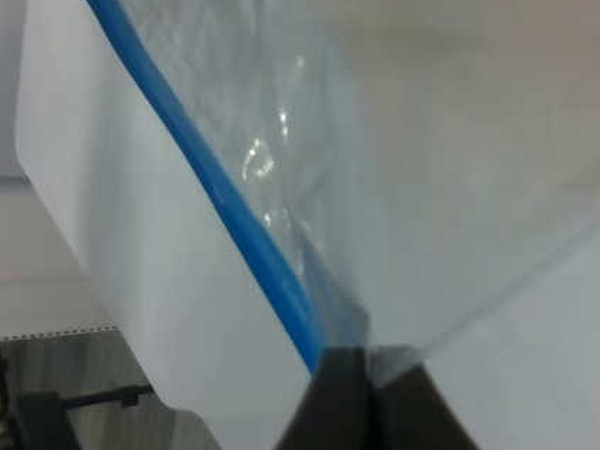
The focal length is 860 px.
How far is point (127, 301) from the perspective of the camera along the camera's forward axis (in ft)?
1.68

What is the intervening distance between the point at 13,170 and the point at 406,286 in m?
0.64

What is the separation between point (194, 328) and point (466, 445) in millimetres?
346

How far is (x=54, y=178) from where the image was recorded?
64.0 cm

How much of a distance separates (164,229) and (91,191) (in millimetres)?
128

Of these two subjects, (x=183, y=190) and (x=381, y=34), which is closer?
(x=381, y=34)

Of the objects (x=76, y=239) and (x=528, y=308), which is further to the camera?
(x=76, y=239)

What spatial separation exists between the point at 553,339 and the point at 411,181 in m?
0.08

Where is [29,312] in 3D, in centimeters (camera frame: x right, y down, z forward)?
(-39.6, 12.7, 129.3)

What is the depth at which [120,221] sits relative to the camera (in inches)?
20.44

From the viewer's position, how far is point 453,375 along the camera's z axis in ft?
0.86

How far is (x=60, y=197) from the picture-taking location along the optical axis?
2.065 feet

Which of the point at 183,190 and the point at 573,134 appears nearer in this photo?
the point at 573,134

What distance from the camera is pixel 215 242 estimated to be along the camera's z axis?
405 mm

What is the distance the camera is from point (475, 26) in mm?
260

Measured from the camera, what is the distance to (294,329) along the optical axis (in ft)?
1.13

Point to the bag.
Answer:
(455, 127)

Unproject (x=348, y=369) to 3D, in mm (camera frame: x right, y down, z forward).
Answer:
(6, 18, 108)
